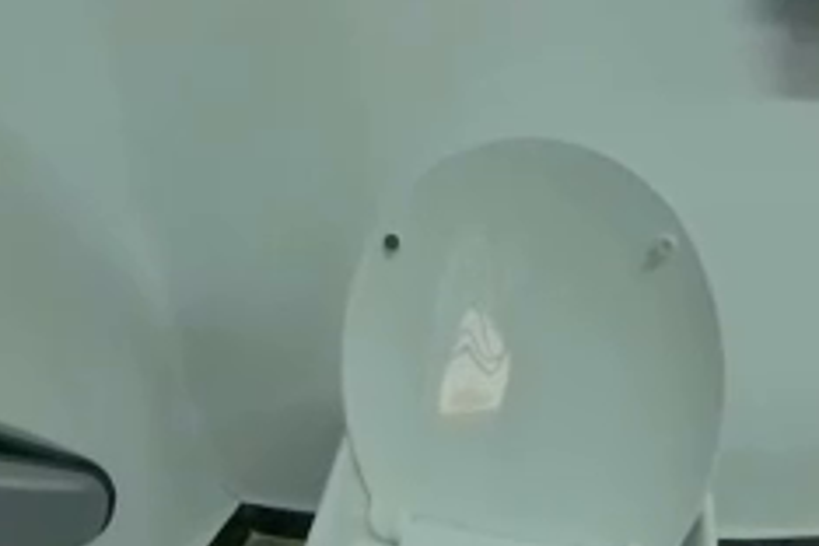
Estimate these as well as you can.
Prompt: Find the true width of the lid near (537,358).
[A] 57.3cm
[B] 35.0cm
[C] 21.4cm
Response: B

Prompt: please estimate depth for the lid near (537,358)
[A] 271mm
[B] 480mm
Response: B

